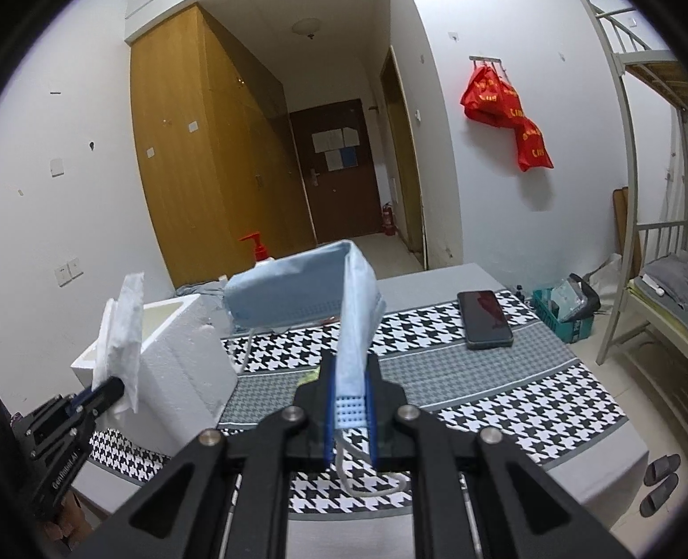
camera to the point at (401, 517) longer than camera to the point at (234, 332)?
no
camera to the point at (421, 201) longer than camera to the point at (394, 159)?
no
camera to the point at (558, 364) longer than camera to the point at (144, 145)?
no
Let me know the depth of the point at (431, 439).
6.2 centimeters
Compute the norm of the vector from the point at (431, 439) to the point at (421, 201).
221.5 centimeters
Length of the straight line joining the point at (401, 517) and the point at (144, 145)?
205.6 centimeters
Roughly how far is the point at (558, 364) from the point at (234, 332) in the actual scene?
62.0 centimeters
